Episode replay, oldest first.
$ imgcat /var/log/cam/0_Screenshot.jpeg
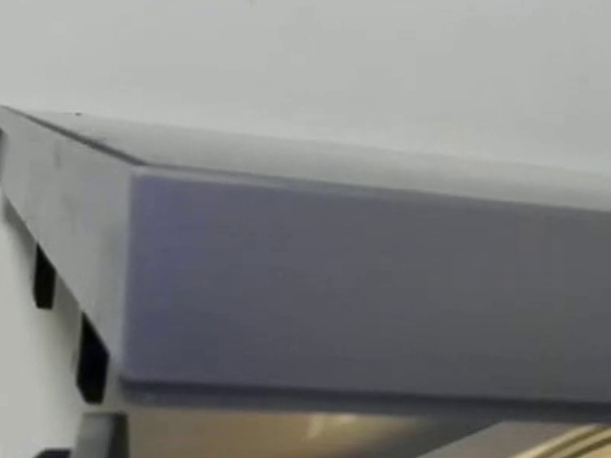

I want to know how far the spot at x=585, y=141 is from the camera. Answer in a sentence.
From the viewpoint of this photo, the spot at x=585, y=141 is 16.8 inches away.
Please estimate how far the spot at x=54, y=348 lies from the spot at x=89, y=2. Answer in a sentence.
The distance of the spot at x=54, y=348 from the spot at x=89, y=2 is about 4.7 inches.
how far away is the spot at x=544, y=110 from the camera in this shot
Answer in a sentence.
In this image, the depth of the spot at x=544, y=110 is roughly 16.5 inches.
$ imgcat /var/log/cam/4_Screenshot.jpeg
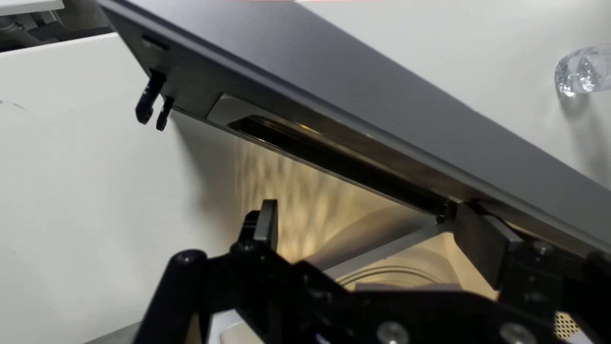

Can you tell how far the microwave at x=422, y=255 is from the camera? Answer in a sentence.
The distance between the lens and the microwave at x=422, y=255 is 15.0 inches.
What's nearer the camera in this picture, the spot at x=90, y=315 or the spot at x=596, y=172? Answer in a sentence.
Looking at the spot at x=90, y=315 and the spot at x=596, y=172, what sits nearer the lens is the spot at x=90, y=315.
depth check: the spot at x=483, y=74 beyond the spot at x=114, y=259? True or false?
True
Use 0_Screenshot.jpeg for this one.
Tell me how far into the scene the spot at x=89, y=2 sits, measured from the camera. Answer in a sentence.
The spot at x=89, y=2 sits 14.0 inches from the camera.
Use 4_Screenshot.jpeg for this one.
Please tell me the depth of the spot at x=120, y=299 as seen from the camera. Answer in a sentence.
The range from the camera to the spot at x=120, y=299 is 12.8 inches.
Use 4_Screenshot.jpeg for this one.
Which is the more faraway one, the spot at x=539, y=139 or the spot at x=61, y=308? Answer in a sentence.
Between the spot at x=61, y=308 and the spot at x=539, y=139, the one that lies farther from the camera is the spot at x=539, y=139.
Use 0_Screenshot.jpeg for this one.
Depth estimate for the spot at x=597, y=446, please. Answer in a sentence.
The spot at x=597, y=446 is at a depth of 15.4 inches.
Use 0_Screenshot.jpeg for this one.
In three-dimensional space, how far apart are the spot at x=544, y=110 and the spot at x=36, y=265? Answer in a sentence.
Measured point to point, the spot at x=544, y=110 and the spot at x=36, y=265 are 7.9 inches apart.
